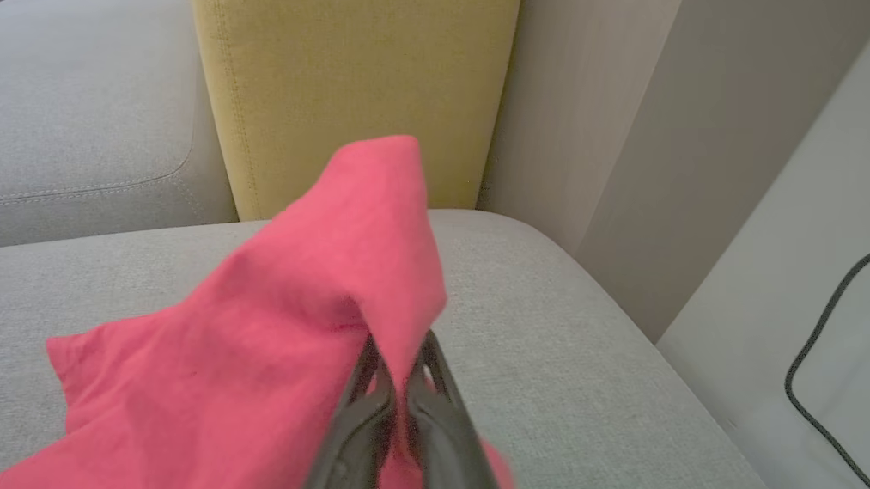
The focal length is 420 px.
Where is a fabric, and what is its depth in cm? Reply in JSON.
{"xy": [355, 51], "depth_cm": 37.7}
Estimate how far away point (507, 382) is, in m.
0.248
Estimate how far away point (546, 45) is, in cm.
41.1
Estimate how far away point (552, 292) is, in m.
0.322
